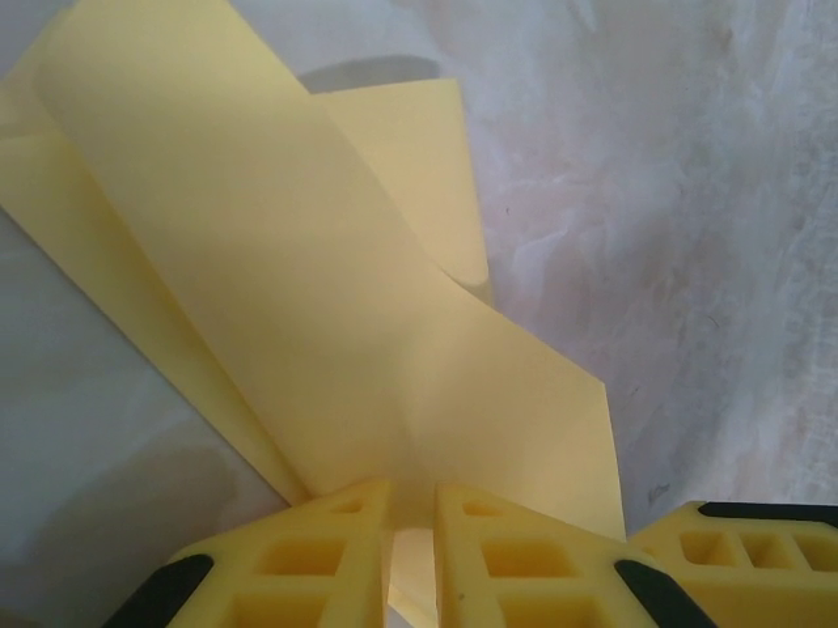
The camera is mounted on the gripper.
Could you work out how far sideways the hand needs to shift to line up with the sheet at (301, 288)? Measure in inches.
0.7 in to the left
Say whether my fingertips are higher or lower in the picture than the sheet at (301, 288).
lower
